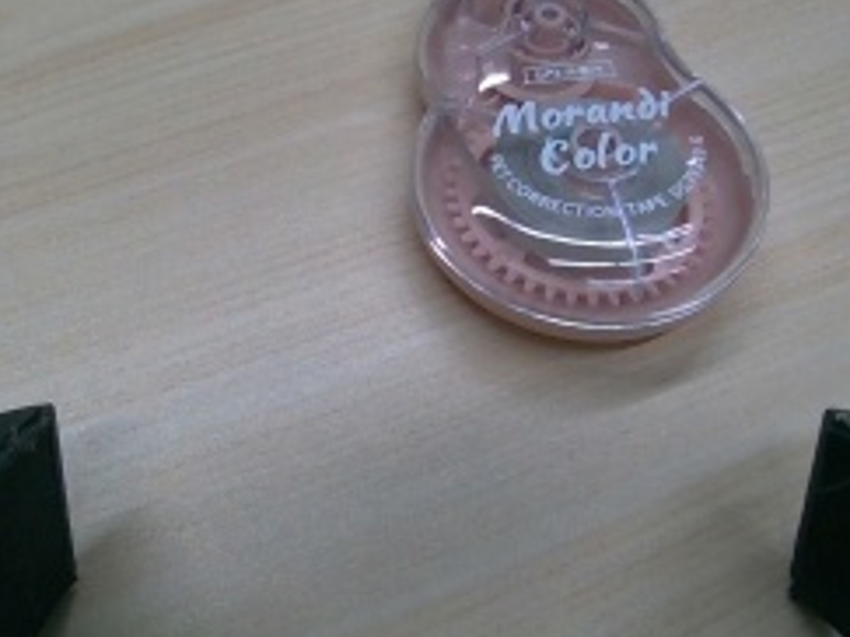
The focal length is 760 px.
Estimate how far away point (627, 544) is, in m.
0.10
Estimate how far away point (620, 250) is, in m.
0.10
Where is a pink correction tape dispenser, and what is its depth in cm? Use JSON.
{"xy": [592, 180], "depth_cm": 10.3}
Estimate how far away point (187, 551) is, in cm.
9.8
